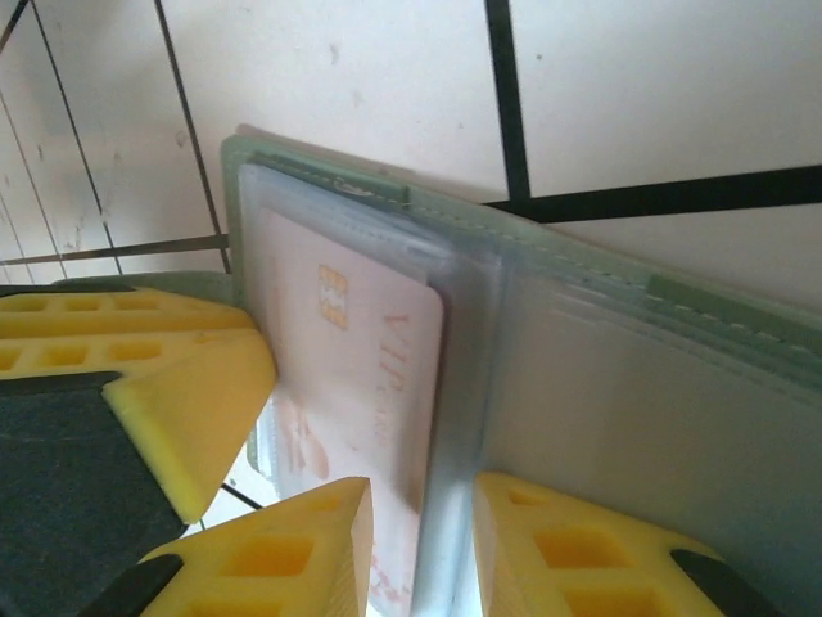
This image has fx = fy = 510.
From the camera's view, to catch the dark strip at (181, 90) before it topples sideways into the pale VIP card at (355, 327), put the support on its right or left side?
right
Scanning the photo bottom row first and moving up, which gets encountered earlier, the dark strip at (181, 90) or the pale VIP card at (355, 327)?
the pale VIP card
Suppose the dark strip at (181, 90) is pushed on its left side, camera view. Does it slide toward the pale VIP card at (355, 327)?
yes
